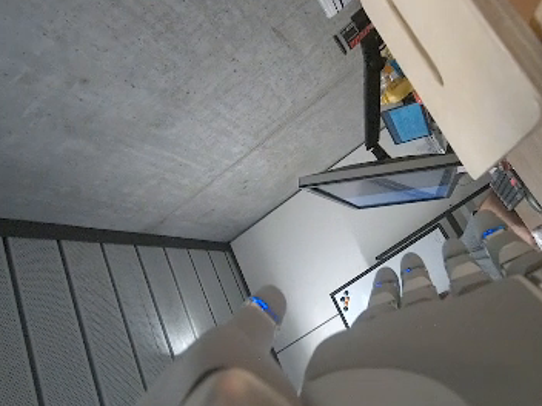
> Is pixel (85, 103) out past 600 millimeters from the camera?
Yes.
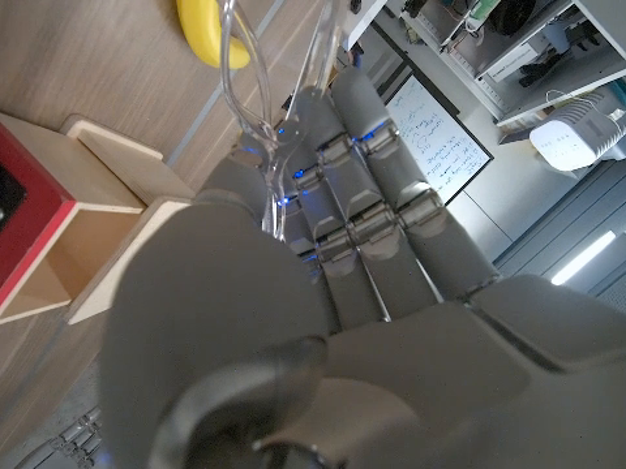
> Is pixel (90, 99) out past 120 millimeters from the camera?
Yes.
